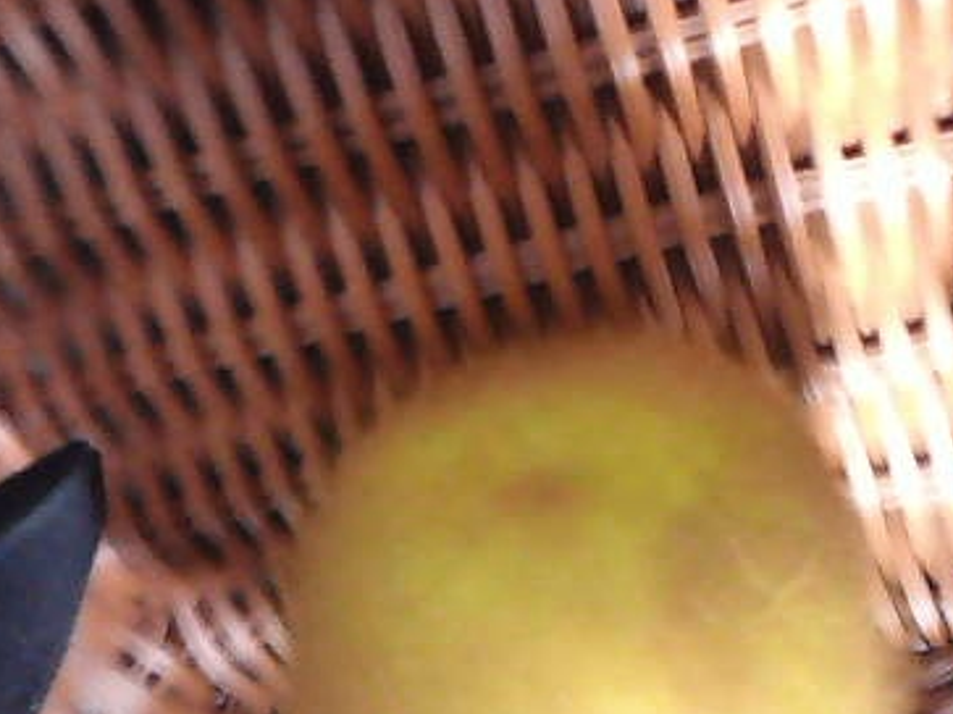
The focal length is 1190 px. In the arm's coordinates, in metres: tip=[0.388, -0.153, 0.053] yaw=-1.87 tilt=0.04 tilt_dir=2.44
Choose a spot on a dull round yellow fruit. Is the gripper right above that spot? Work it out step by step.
Dull round yellow fruit: at (597, 605)
Spot straight below the gripper: (559, 469)
Offset right in the image ~ 0.004 m
Offset up in the image ~ 0.008 m (measured parallel to the ground, though from here the point appears below the landing spot)
Image right, in the arm's axes = (cos(yaw), sin(yaw)) = (cos(-1.87), sin(-1.87)) = (-0.295, -0.956)
Image up, in the arm's axes = (-sin(yaw), cos(yaw)) = (0.956, -0.295)
Move = offset right * image right + offset up * image up = 0.004 * (-0.295, -0.956) + 0.008 * (0.956, -0.295) = (0.006, -0.006) m
Goal = tip + move = (0.388, -0.153) + (0.006, -0.006) = (0.394, -0.159) m
Distance to move = sqrt(0.006**2 + (-0.006)**2) = 0.008 m
Lined up (within 0.02 m)? 0.008 < 0.02, so yes
